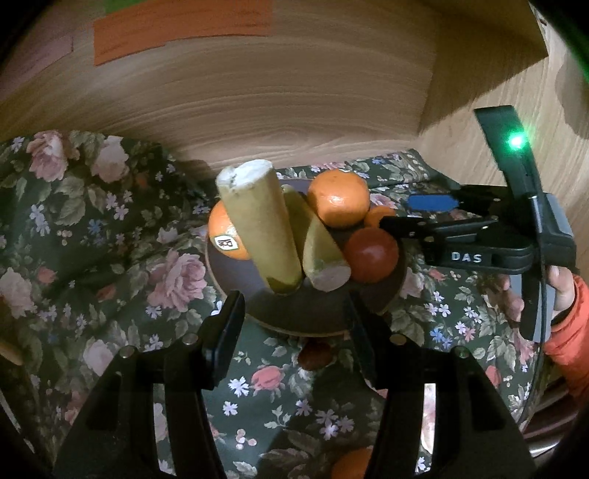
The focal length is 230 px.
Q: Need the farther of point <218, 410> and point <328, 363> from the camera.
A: point <328, 363>
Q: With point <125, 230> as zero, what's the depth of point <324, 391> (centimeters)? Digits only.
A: -3.8
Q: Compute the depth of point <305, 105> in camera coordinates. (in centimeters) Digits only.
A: 26.2
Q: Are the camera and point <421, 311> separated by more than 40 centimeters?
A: No.
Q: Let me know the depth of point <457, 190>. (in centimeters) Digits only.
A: 18.5
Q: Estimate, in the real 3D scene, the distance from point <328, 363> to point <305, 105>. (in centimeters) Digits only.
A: 28.8
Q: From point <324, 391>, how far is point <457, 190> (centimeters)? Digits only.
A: 21.7
